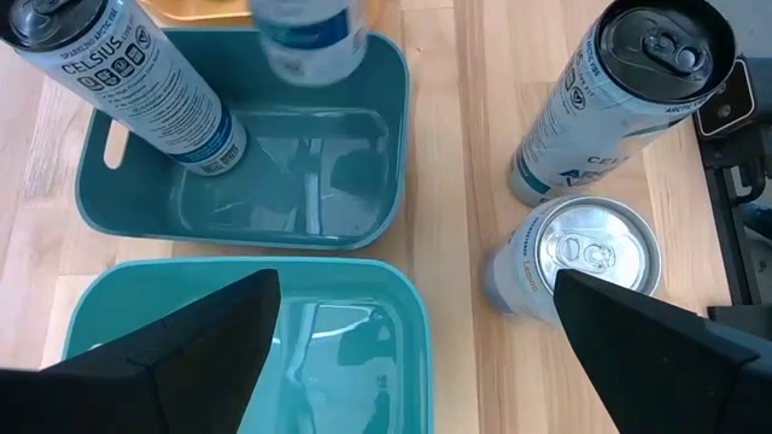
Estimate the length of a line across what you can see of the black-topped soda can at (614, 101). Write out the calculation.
Physical size ≈ 5.1 cm
Edges: (572, 59), (652, 139)
Apparent size = √((652 - 572)² + (139 - 59)²) = 113 px
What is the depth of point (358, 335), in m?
0.28
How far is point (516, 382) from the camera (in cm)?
27.3
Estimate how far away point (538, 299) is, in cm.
17.6
